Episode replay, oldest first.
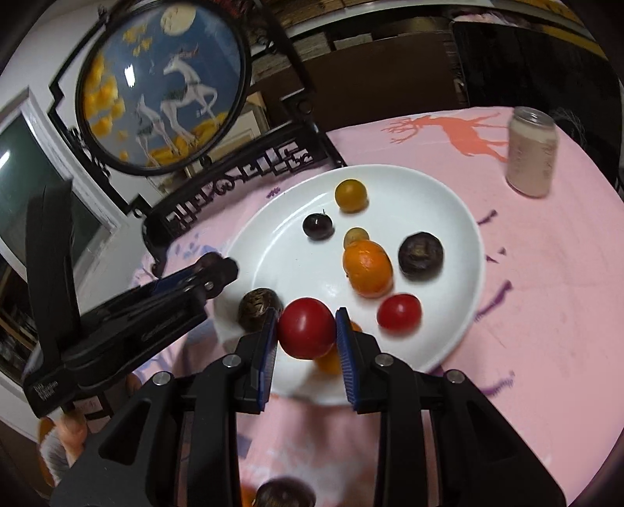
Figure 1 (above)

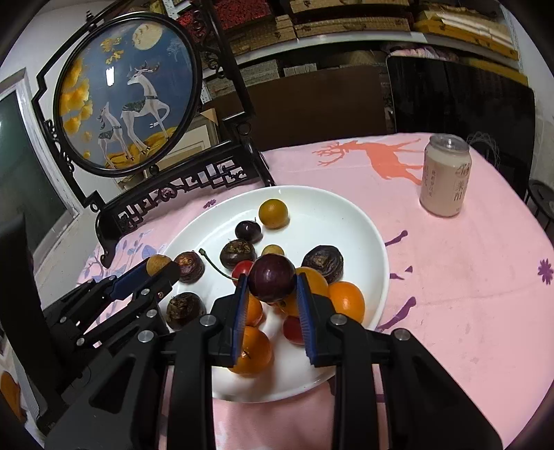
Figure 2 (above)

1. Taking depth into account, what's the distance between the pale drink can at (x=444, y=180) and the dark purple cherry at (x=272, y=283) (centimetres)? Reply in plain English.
roughly 21.9 cm
